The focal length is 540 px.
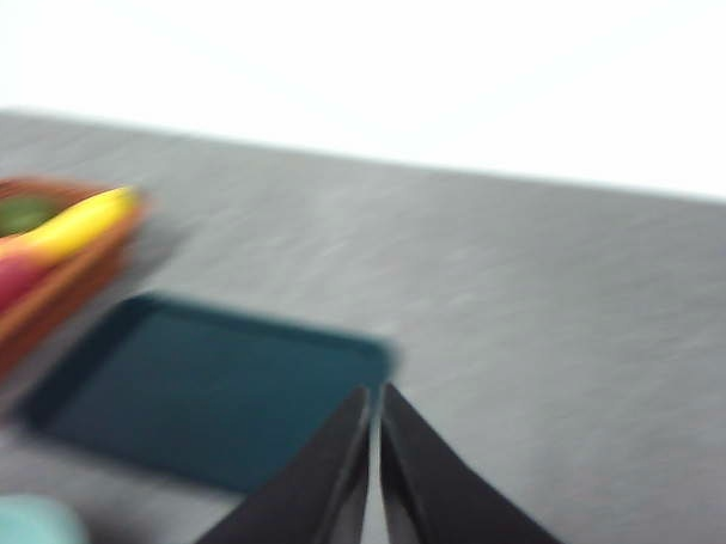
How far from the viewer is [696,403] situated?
0.426m

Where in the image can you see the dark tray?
[206,390]

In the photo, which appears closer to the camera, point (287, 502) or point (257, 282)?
point (287, 502)

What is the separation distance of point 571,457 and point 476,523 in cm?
35.9

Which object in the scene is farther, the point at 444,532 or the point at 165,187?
the point at 165,187

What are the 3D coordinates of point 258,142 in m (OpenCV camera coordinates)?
(-0.154, -0.191, 0.801)

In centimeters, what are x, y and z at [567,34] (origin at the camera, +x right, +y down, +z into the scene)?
(22.9, -26.7, 60.5)

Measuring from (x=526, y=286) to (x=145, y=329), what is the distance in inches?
14.40

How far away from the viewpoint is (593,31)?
59.6 cm

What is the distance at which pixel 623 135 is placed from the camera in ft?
2.133

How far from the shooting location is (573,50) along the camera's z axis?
613 mm

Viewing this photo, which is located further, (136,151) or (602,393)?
(136,151)

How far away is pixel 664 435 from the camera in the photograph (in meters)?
0.402

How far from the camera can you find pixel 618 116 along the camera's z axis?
25.18 inches

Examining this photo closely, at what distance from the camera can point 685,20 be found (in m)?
0.566

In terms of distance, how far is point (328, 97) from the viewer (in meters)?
0.729

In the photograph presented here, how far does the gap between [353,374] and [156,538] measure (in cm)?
18.0

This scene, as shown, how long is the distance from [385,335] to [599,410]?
0.605 feet
